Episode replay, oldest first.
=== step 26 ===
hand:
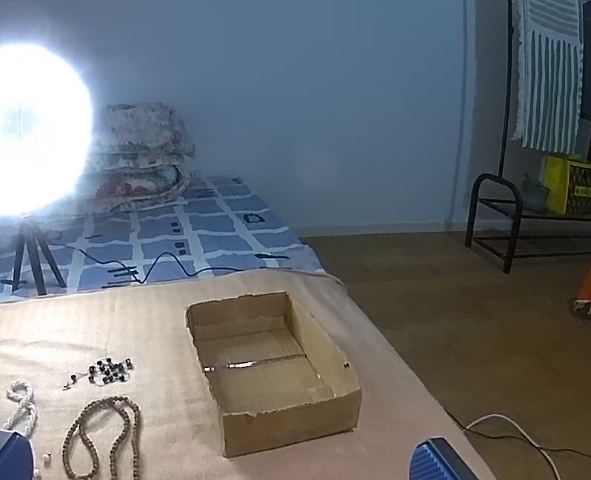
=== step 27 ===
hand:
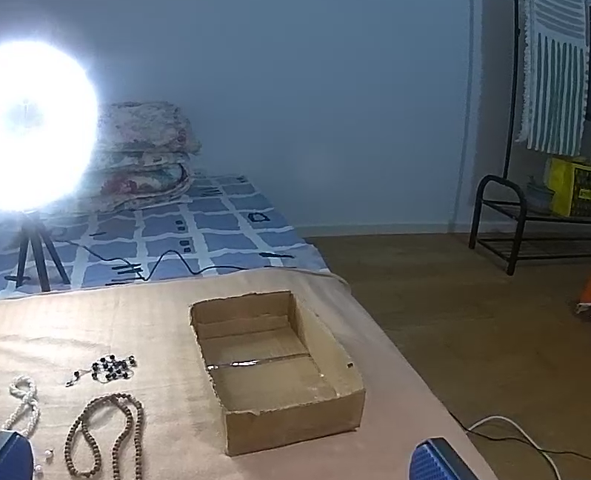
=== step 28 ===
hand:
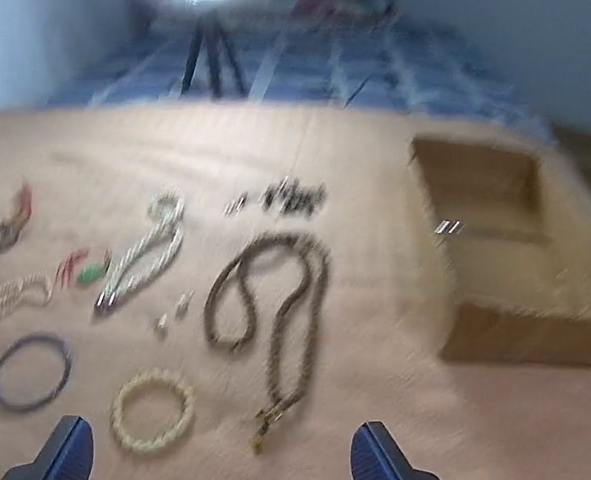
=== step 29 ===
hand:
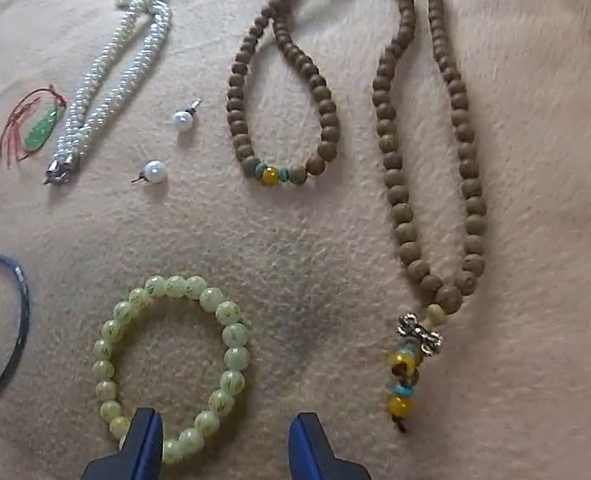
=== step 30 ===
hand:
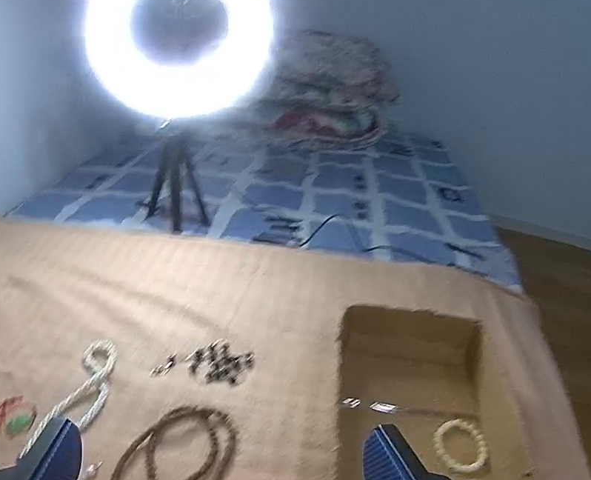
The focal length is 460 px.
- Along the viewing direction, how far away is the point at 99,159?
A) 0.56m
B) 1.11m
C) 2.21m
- B) 1.11m
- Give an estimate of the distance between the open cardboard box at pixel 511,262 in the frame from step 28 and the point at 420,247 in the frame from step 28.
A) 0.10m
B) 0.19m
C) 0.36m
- A) 0.10m
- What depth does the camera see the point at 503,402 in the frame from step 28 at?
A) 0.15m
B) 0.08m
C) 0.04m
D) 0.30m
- D) 0.30m
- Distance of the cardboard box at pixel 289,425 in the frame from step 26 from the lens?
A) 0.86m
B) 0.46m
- B) 0.46m
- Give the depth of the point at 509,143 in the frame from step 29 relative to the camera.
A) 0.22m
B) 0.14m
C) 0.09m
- B) 0.14m
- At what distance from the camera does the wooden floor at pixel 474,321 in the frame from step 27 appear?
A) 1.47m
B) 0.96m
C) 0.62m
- A) 1.47m
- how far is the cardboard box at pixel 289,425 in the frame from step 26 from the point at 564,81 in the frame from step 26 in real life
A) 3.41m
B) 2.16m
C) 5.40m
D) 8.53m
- B) 2.16m
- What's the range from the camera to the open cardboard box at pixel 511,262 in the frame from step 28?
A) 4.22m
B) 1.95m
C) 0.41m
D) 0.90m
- C) 0.41m
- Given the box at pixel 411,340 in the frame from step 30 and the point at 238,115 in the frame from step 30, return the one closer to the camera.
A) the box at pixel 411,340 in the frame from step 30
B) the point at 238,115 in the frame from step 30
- A) the box at pixel 411,340 in the frame from step 30
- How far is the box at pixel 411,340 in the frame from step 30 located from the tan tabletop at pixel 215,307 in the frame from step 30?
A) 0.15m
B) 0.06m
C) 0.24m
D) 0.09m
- C) 0.24m
